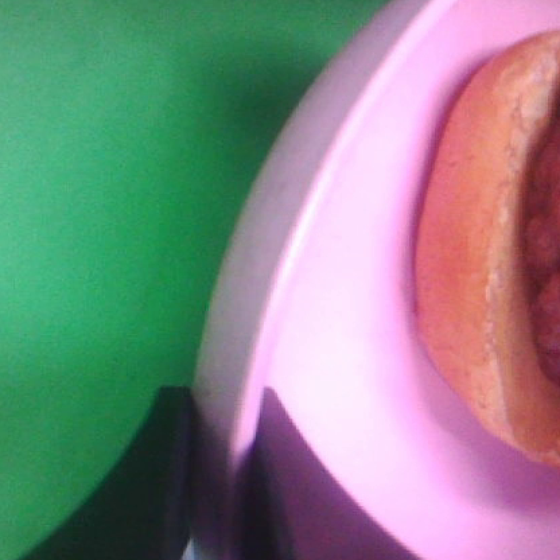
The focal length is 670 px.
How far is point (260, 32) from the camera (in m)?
0.213
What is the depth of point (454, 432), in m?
0.155
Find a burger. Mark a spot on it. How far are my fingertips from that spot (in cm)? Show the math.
Where the fingertips would meet: pixel (213, 440), depth: about 12.0 cm
Burger: pixel (531, 229), depth: about 12.5 cm
Ahead = object depth - fingertip depth = 12.5 - 12.0 = 0.5 cm
Right of the fingertips: about 5.9 cm
Down from the fingertips: about -3.8 cm
Distance = sqrt(ahead^2 + right^2 + down^2) = sqrt(0.5^2 + 5.9^2 + (-3.8)^2) = 7.0 cm
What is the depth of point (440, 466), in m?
0.156
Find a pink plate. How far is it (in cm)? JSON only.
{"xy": [310, 322], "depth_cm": 13.0}
